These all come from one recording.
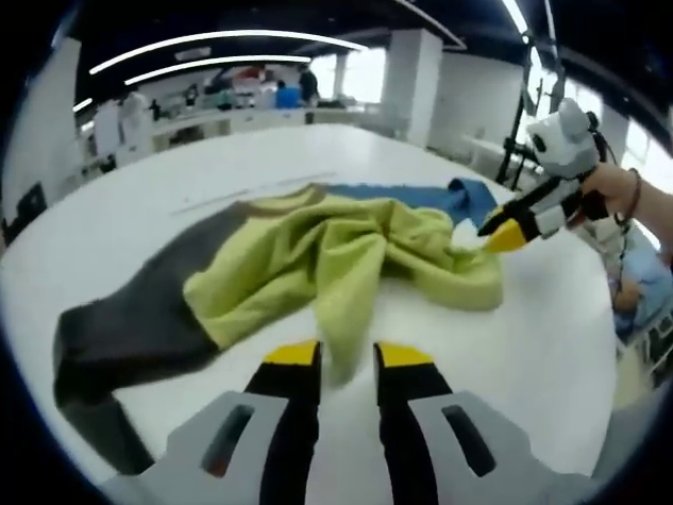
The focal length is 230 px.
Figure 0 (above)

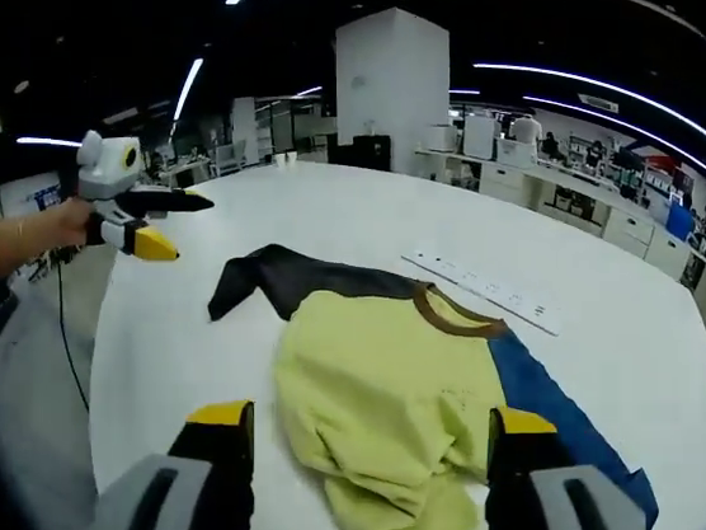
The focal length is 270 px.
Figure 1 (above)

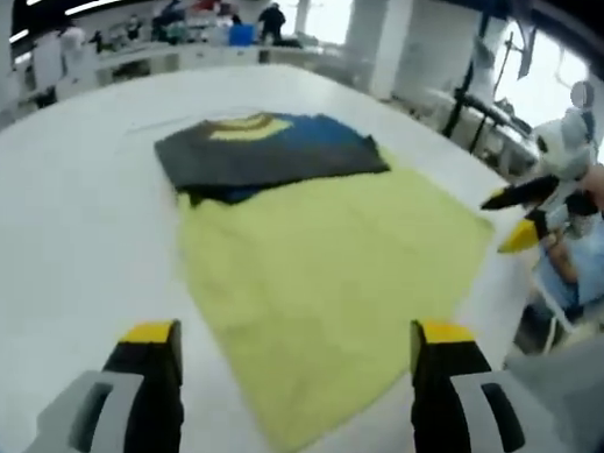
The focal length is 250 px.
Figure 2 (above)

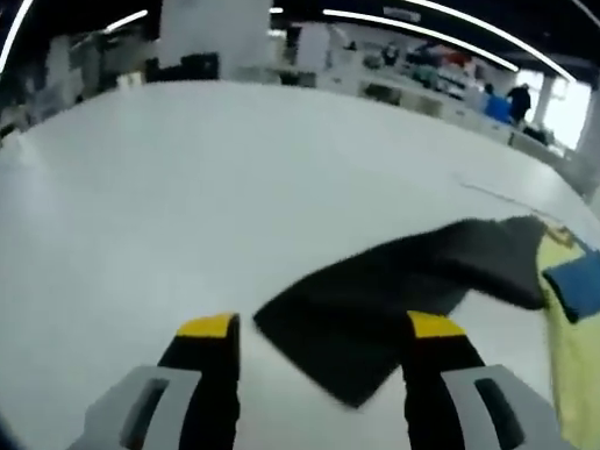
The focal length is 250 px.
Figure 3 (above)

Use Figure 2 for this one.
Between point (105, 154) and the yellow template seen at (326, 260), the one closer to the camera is the yellow template seen at (326, 260).
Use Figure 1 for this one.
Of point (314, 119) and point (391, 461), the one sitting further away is point (314, 119).
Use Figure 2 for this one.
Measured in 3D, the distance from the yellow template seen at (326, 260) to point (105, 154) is 362 millimeters.
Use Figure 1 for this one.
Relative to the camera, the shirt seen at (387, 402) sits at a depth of 183 millimeters.
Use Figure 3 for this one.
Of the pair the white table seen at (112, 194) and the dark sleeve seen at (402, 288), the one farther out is the white table.
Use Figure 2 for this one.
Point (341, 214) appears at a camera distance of 262 millimeters.
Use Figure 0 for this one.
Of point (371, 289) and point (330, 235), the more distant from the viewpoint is point (330, 235).
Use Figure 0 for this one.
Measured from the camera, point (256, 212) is 263 millimeters away.
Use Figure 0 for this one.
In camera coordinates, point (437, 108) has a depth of 3642 millimeters.
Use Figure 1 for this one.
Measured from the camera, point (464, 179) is 3287 millimeters away.
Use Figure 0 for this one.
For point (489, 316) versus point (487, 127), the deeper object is point (487, 127).
